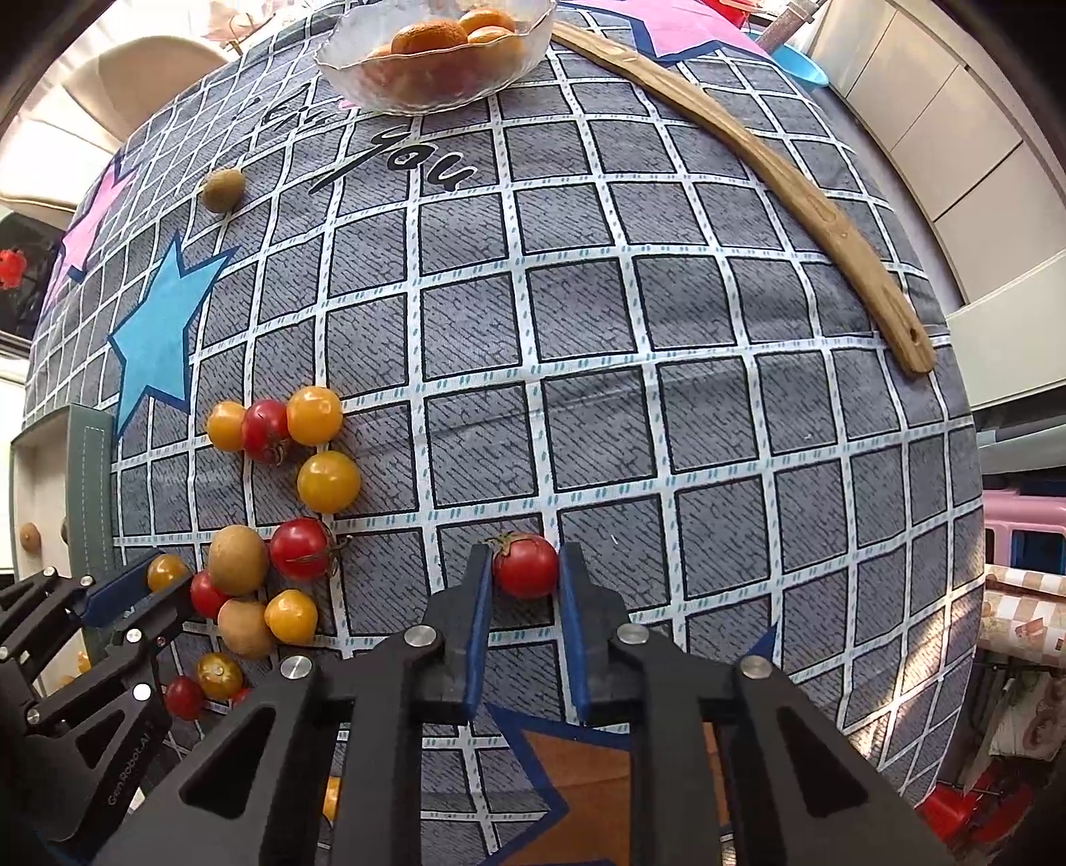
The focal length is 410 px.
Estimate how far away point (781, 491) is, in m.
0.123
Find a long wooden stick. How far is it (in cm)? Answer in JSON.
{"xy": [827, 224], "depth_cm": 12.3}
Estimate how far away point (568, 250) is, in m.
0.135
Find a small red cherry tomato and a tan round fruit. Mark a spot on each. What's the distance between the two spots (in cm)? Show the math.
Small red cherry tomato: pixel (524, 563), depth ≈ 11.2 cm
Tan round fruit: pixel (238, 551), depth ≈ 11.7 cm
Gap in the image plane ≈ 10.1 cm
Depth gap = 11.7 − 11.2 = 0.5 cm
Distance = √(gap in the image plane² + depth gap²) = √(10.1² + 0.5²) = 10.1 cm
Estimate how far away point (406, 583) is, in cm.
12.8
